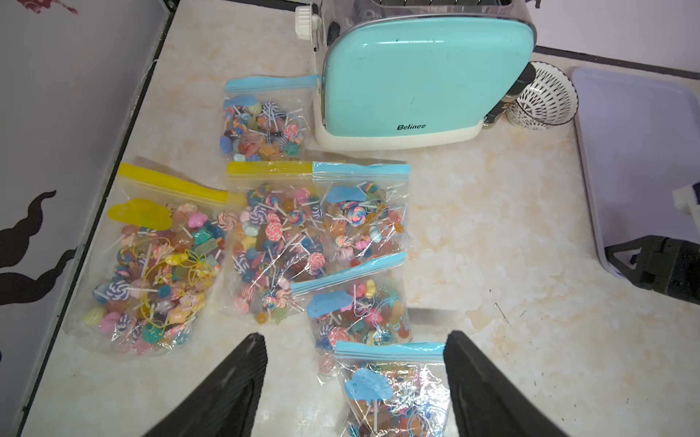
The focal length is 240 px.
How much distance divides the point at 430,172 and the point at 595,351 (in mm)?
335

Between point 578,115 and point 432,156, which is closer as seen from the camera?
point 432,156

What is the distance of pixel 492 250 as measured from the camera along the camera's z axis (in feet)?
1.222

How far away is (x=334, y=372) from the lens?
308mm

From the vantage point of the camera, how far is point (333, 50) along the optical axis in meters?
0.243

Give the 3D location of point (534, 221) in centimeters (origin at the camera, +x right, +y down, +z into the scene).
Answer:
(29.1, 1.5, 38.9)

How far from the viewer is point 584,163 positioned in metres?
0.419

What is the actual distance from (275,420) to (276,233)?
21.4cm

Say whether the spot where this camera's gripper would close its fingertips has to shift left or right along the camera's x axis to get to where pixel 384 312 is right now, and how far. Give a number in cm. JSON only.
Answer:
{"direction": "right", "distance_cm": 4.3}

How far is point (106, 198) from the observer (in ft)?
1.181

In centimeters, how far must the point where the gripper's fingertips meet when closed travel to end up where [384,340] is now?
22.6

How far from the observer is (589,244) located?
0.386m

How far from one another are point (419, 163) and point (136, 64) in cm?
49.5

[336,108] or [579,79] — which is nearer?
[336,108]

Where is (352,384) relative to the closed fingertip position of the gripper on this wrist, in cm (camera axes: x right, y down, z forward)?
(0.0, 13.8, 18.9)

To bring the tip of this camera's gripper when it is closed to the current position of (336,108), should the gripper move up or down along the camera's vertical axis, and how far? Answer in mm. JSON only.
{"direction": "up", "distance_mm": 172}

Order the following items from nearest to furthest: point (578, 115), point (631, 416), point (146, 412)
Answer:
1. point (146, 412)
2. point (631, 416)
3. point (578, 115)

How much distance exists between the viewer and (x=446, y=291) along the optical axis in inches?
13.93

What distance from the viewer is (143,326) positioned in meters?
0.286

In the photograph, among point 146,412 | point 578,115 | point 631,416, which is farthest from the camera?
point 578,115

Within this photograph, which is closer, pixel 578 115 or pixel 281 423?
pixel 281 423

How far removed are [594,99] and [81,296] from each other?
33.92 inches

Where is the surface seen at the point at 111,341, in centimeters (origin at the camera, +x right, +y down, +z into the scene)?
(-26.7, 13.5, 27.1)

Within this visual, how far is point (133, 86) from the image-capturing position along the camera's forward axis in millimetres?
407

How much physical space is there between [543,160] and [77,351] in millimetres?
722

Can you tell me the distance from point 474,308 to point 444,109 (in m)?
0.267

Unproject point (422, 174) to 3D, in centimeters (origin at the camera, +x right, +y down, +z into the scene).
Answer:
(11.5, -5.7, 39.9)
